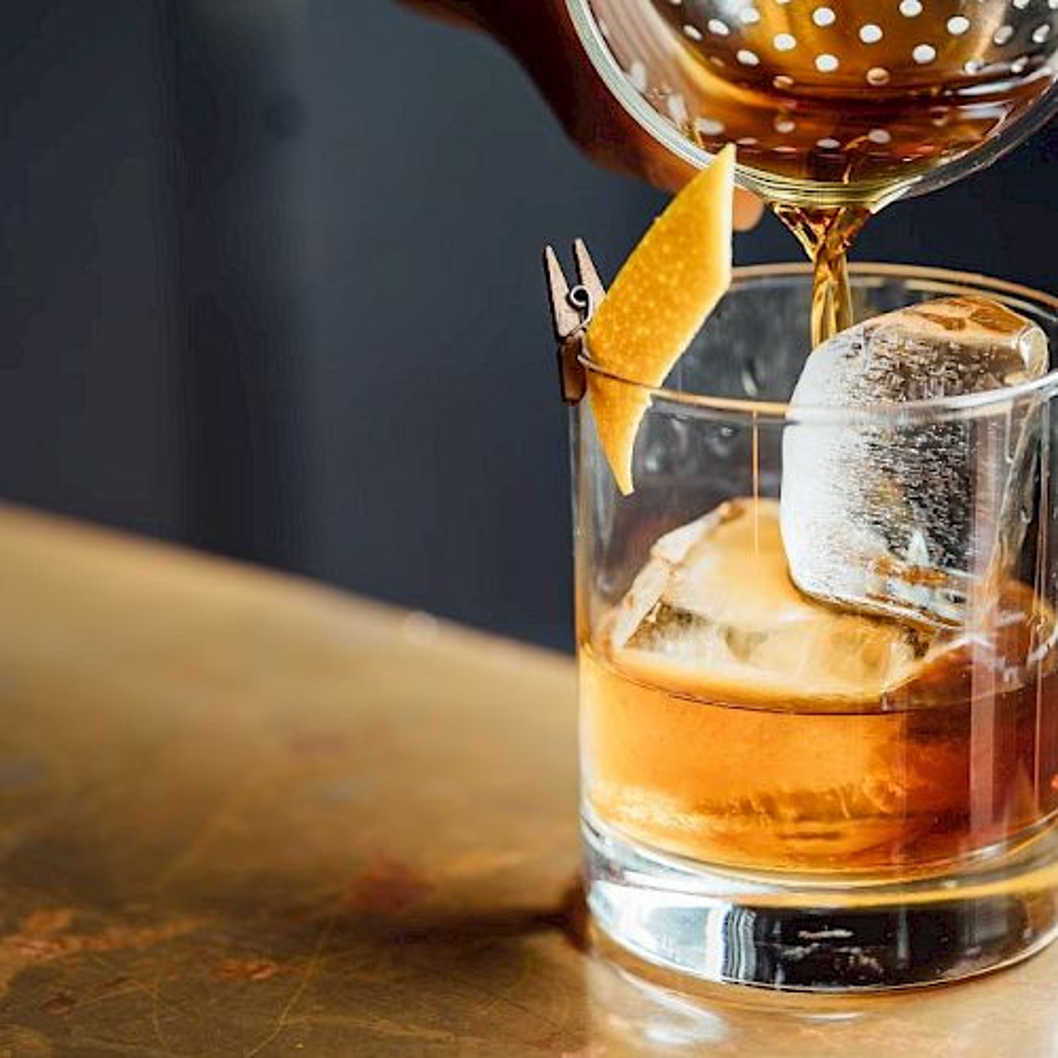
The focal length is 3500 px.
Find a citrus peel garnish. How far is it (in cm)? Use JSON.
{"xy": [659, 307], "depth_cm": 56.3}
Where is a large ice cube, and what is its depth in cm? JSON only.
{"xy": [913, 466], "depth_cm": 55.1}
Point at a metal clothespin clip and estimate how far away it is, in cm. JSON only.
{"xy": [572, 316], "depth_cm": 58.5}
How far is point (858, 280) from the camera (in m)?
0.611
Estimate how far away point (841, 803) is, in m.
0.564
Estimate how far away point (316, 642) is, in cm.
76.1
